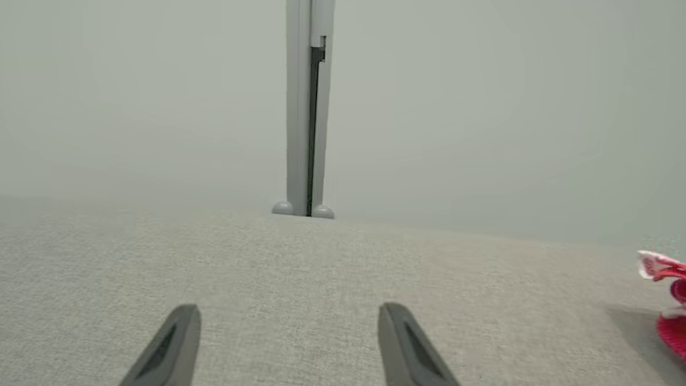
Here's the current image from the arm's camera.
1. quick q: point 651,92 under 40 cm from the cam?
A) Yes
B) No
B) No
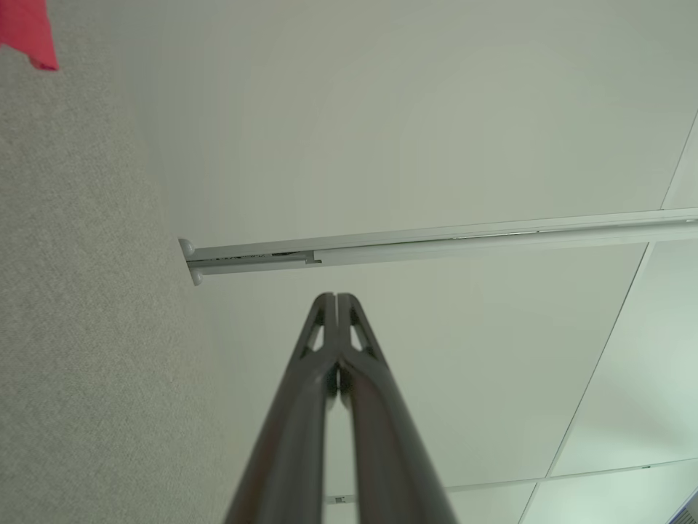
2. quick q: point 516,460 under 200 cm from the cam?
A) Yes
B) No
A) Yes
